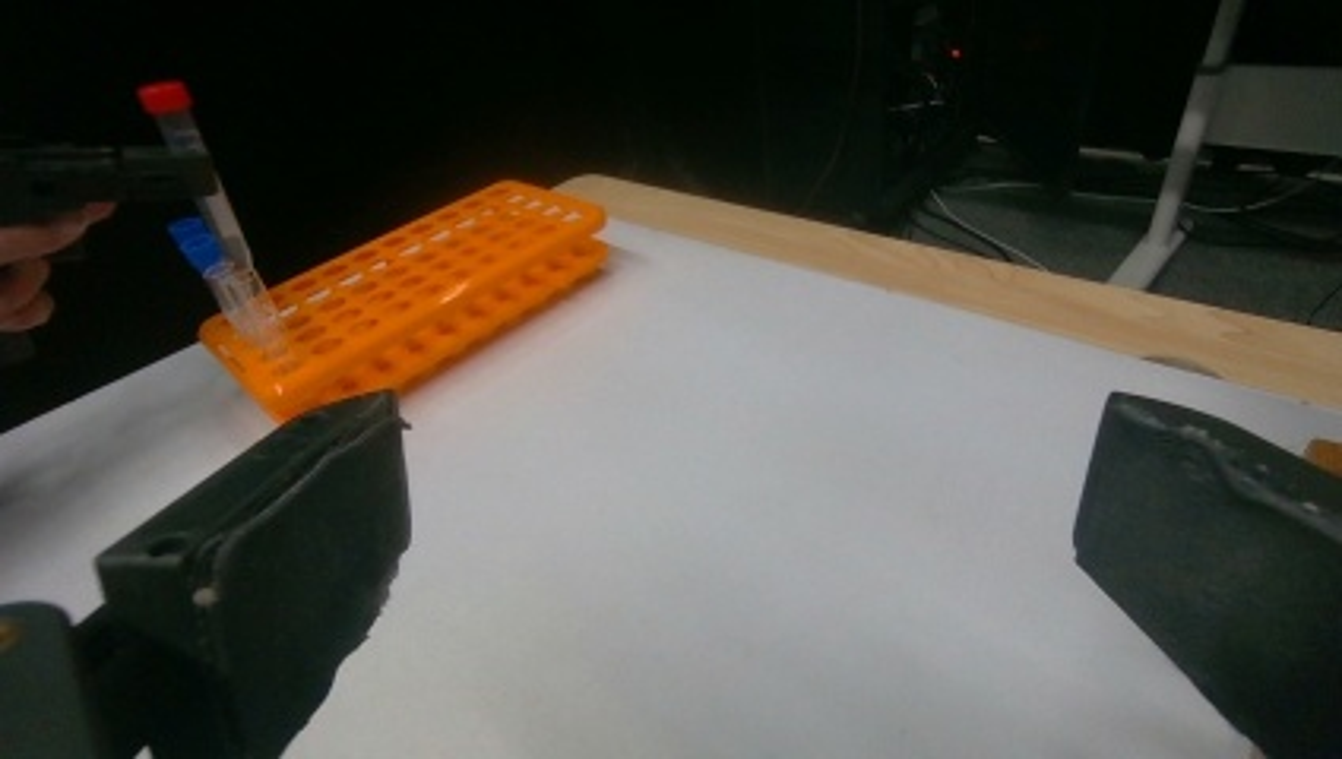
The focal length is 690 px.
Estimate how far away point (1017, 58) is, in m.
1.653
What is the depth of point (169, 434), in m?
0.414
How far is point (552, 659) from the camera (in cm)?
26.1
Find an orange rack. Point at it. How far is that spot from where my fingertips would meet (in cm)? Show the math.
Where the fingertips would meet: at (723, 431), depth ≈ 11.2 cm
Orange rack: at (384, 314), depth ≈ 39.9 cm
Forward = object depth − fingertip depth = 39.9 − 11.2 = 28.7 cm
Right of the fingertips ≈ -17.4 cm
Down from the fingertips ≈ -4.7 cm
Straight-line distance = √(forward² + right² + down²) = √(28.7² + (-17.4)² + (-4.7)²) = 33.9 cm
